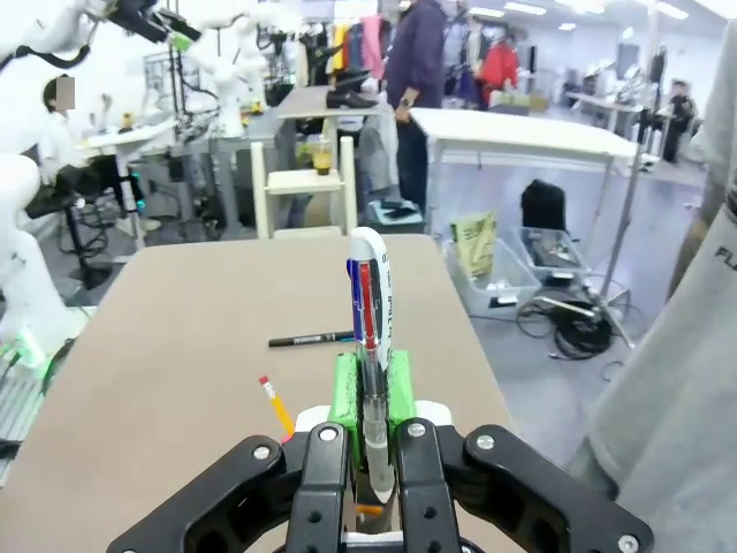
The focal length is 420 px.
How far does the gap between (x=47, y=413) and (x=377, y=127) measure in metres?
2.954

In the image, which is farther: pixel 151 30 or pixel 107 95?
pixel 107 95

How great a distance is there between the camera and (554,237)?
245.8cm

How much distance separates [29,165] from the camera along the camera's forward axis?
56.9cm

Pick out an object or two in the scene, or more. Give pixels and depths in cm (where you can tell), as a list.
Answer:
- dark pen (311,340): 53.3 cm
- white pen (371,302)
- orange pencil (275,404)

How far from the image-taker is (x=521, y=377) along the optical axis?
1.662m

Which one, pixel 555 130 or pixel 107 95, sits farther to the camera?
pixel 107 95

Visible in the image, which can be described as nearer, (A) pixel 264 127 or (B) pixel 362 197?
(A) pixel 264 127

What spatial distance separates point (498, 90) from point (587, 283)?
4089 mm

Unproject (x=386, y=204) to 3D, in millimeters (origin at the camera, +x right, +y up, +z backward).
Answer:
(82, 388, -1981)

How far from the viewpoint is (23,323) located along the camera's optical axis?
59.1 centimetres

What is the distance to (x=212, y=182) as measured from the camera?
2.226m

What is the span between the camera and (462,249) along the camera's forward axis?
2209 mm

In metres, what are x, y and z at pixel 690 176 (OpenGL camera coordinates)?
(4.644, 1.568, -4.630)

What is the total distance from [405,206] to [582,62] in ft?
16.259

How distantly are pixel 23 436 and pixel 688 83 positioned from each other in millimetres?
6554

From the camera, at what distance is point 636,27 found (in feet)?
13.996

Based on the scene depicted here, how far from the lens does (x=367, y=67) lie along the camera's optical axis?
11.252 feet
